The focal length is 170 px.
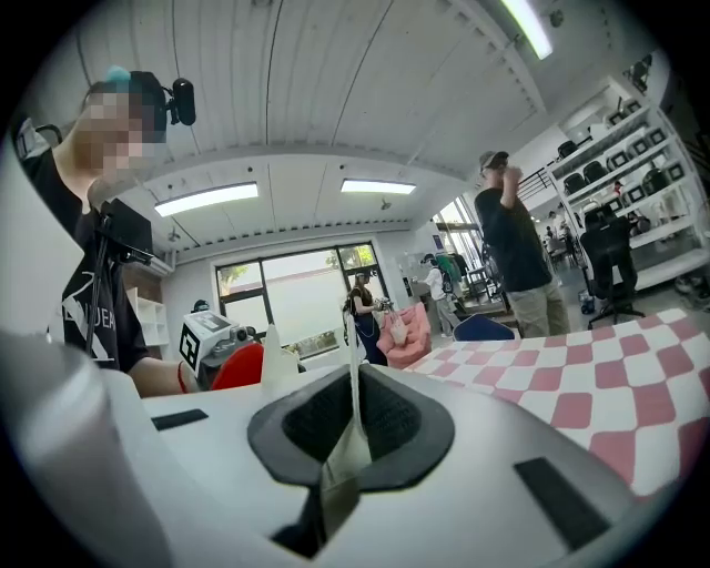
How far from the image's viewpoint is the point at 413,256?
3695 millimetres

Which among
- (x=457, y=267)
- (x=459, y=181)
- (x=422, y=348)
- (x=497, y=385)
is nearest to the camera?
(x=497, y=385)

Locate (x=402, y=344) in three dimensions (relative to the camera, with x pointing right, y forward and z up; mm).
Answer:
(572, 2003, -783)

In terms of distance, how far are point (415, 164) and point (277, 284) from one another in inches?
129.27

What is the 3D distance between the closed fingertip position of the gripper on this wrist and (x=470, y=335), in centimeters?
86.7

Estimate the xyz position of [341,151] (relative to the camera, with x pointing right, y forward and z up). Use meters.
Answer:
(-0.189, 1.712, 1.581)

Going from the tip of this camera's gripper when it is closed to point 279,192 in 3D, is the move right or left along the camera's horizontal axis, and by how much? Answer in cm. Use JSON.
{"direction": "left", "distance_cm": 112.5}

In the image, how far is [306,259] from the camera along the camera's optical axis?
3.59m

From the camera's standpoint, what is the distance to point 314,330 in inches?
131.10

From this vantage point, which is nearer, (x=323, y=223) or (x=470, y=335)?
(x=470, y=335)

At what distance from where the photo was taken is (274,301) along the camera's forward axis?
316.4 cm

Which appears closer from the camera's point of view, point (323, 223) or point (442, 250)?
point (323, 223)

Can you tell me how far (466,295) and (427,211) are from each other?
8.973 feet

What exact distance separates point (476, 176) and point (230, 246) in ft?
16.46

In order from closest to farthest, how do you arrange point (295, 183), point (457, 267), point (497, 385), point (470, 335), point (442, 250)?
1. point (497, 385)
2. point (470, 335)
3. point (295, 183)
4. point (457, 267)
5. point (442, 250)

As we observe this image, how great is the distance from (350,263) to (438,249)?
2772 mm

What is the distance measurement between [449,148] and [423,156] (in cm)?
47.9

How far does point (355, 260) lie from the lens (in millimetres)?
4007

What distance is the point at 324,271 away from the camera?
144.70 inches

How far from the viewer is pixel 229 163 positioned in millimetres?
1276

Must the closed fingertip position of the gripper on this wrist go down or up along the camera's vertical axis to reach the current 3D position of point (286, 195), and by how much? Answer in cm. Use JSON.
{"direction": "up", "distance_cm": 136.9}

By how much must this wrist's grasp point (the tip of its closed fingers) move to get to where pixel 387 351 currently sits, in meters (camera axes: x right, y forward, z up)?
(0.375, 1.788, -0.765)

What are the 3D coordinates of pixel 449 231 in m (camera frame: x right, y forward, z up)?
(3.280, 5.333, 1.808)

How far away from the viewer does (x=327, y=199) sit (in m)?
2.67

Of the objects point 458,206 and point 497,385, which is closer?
point 497,385

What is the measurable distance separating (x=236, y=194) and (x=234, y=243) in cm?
164.5

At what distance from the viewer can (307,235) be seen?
10.945ft
